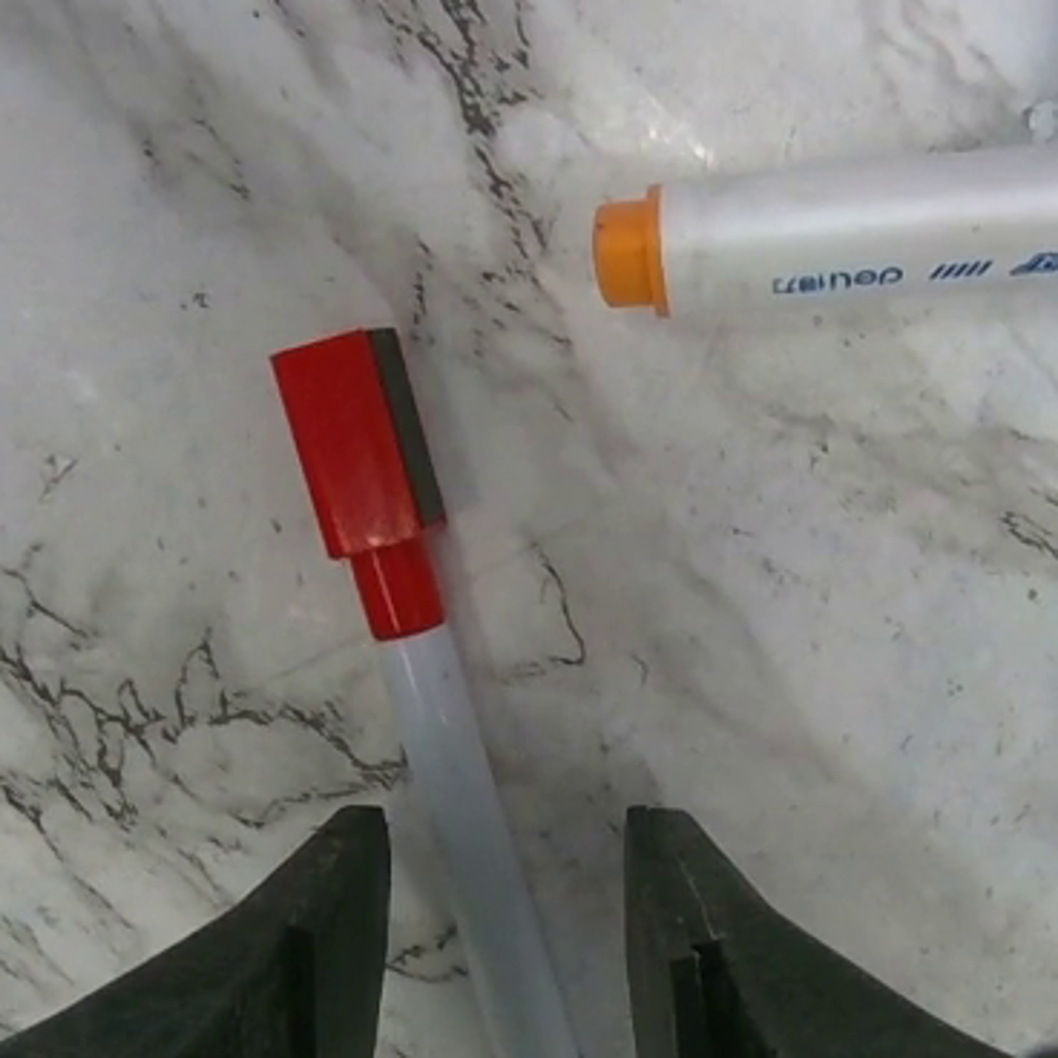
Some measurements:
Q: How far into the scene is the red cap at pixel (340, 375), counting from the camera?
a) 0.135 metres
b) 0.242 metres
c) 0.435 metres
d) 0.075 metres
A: a
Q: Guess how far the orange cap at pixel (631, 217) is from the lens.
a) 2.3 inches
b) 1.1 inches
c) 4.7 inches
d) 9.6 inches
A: c
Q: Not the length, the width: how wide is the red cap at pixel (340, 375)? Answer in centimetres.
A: 1.3 centimetres
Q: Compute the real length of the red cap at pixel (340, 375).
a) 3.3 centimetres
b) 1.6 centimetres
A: a
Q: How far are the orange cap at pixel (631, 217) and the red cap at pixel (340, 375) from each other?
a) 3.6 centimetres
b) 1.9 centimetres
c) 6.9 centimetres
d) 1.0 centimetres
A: a
